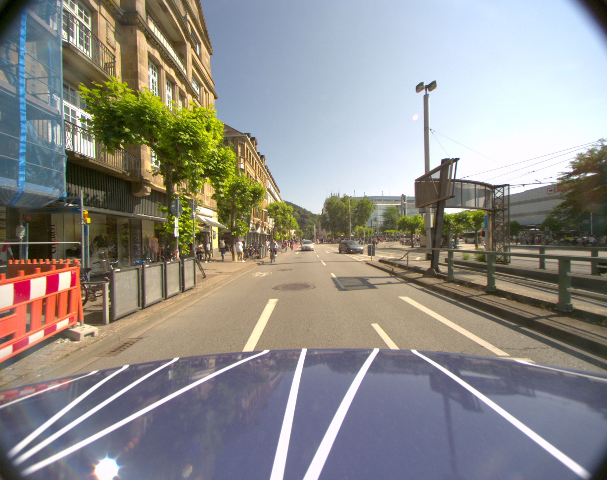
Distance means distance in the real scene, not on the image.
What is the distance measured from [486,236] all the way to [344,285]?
7.60 meters

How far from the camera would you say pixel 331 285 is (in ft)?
28.5

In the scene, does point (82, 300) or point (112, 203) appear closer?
point (82, 300)

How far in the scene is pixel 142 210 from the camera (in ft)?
34.6

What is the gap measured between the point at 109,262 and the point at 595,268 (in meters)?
18.0

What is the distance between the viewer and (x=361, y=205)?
75025 millimetres

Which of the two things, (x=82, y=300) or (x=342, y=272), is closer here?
(x=82, y=300)

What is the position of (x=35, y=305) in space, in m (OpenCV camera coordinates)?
(-3.65, 0.85, 2.88)

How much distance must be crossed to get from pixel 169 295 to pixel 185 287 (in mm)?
754

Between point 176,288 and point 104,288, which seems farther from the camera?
point 176,288

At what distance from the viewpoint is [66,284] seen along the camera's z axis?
3259 mm

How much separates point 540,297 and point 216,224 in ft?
62.8

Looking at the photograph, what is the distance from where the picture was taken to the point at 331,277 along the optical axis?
10649 mm

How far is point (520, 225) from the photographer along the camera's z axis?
2616 inches

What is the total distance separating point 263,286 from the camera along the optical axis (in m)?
8.03

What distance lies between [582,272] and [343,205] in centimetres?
6735

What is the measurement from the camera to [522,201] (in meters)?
65.6

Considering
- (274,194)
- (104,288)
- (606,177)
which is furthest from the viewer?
(274,194)

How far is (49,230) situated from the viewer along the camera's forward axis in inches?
294

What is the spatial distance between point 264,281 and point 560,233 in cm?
8041

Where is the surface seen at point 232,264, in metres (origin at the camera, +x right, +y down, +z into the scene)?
(-4.77, 1.49, 14.18)

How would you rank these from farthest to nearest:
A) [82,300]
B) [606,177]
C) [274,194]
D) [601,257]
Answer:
1. [274,194]
2. [606,177]
3. [601,257]
4. [82,300]

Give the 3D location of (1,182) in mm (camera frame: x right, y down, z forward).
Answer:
(-6121, -1204, 4306)
